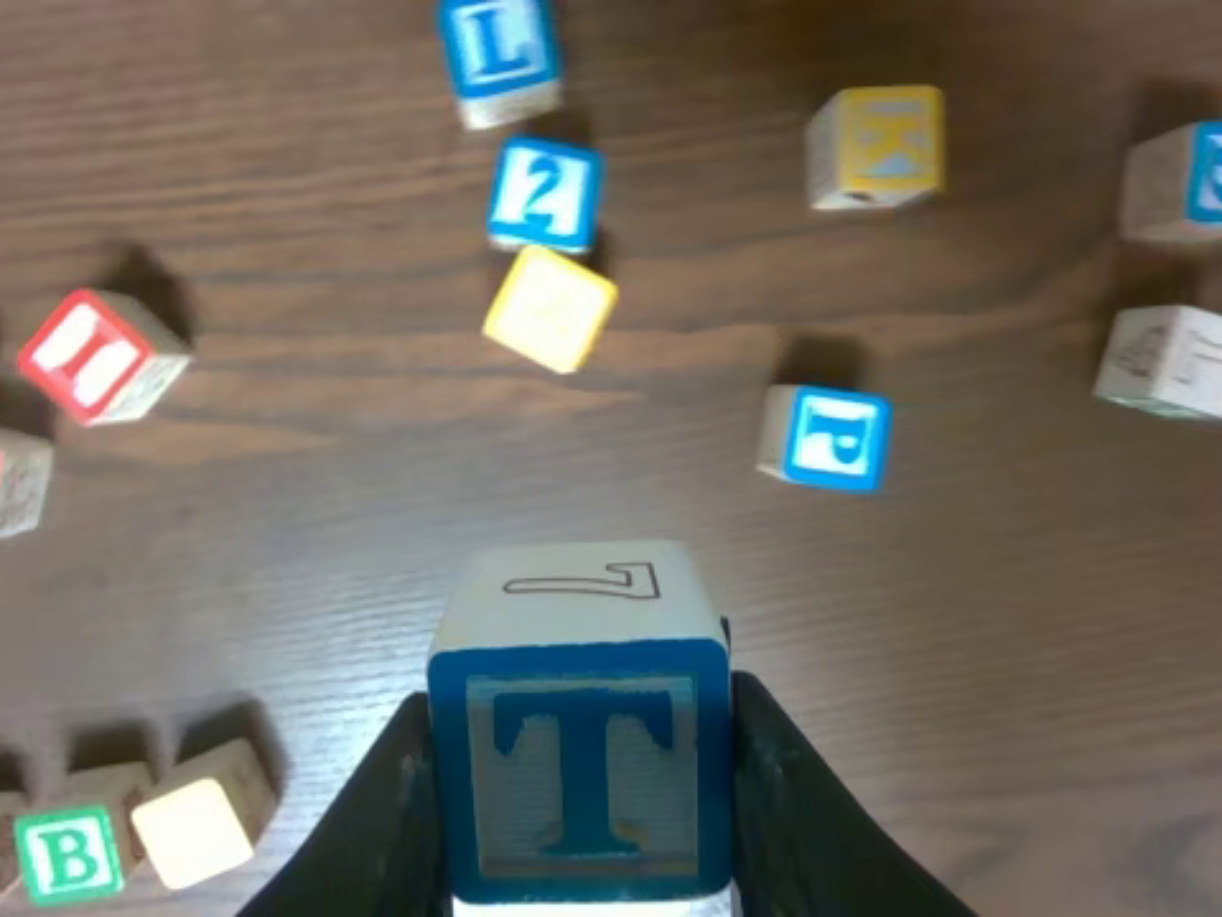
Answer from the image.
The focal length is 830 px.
Coming at the yellow cube at 553,304 from the same side as the blue-framed cube at 826,429: is that the left or right in the camera image?
1. left
2. right
2
Loading items starting from the right side of the image, is the blue-edged block at 581,661 loaded after or before the blue-framed cube at 826,429?
1. after
2. before
1
Pulled directly away from the camera, would the blue-framed cube at 826,429 lead the way ahead of the blue-edged block at 581,661?
1. no
2. yes
2
Sweeping a ruler's edge top-to-bottom across the picture, which object does it meet first, the blue-edged block at 581,661 or the yellow cube at 553,304?
1. the blue-edged block
2. the yellow cube
2
If the image is read out row by row starting from the top, is the blue-framed cube at 826,429 reached after the blue-edged block at 581,661?
1. yes
2. no
2
